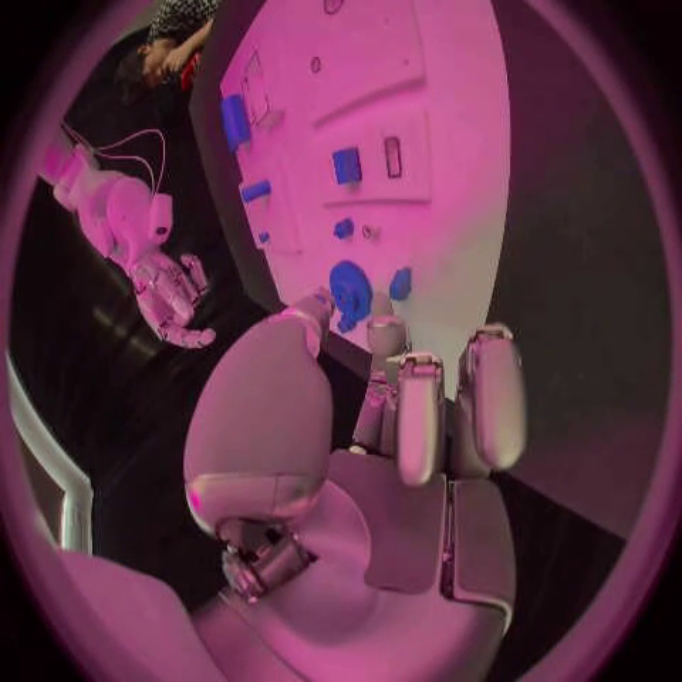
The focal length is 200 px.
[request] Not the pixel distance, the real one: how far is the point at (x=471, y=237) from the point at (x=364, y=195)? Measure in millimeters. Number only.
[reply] 96
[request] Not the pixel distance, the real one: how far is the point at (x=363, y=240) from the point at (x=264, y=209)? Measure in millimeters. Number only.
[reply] 180
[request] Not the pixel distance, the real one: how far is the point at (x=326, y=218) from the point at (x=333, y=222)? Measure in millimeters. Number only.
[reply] 11
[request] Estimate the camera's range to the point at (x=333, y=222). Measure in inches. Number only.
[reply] 7.9
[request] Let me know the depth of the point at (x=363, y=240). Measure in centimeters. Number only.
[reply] 19.1
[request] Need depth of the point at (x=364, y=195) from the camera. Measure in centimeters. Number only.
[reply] 15.6
